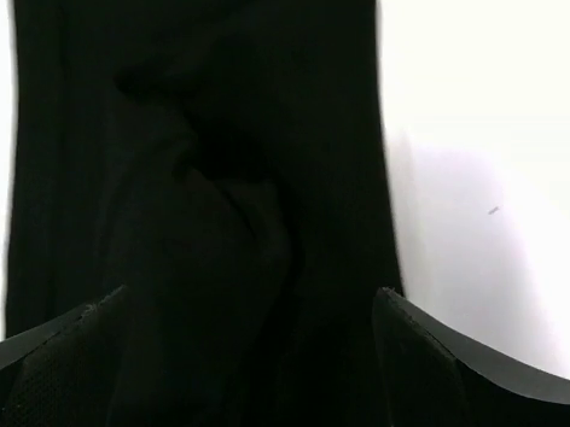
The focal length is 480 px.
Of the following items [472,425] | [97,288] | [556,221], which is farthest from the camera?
[97,288]

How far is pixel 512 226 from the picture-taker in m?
0.178

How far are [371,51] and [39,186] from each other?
148mm

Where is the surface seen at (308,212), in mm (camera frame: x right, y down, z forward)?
(9, 0, 181)

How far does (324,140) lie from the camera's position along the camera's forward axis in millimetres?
177

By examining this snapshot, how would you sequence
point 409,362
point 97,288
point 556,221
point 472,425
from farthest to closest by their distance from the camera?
point 97,288, point 556,221, point 409,362, point 472,425

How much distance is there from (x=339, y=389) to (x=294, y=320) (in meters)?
0.033

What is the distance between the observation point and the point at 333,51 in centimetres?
17.5

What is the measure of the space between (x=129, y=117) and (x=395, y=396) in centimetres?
13.8

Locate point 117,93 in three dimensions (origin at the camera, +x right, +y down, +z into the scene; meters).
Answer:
(-0.066, -0.047, 0.186)

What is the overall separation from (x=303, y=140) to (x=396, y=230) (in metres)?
0.050

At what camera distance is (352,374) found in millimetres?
185

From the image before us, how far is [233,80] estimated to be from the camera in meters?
0.180

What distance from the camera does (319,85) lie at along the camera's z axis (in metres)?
0.176

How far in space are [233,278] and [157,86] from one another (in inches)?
3.15

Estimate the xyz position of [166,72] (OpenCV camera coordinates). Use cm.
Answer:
(-4.6, -5.4, 18.4)

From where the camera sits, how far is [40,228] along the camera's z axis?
0.205m

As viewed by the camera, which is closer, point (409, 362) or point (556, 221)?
point (409, 362)

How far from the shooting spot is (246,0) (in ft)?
0.588

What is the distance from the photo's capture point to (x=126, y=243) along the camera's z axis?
0.181 m

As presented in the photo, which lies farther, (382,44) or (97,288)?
(97,288)

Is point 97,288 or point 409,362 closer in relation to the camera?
point 409,362

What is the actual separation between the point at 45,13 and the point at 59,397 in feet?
0.548
